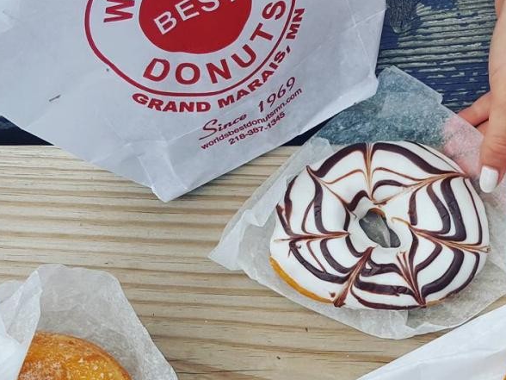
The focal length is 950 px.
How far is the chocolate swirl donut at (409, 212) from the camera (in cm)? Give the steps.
Edge pixels: (269, 239), (489, 239)
True span ≈ 10.6 cm
Span in pixels = 489 − 269 = 220 px
Distance = focal length × true span ÷ span in pixels = 950 × 10.6 ÷ 220 = 45.8 cm
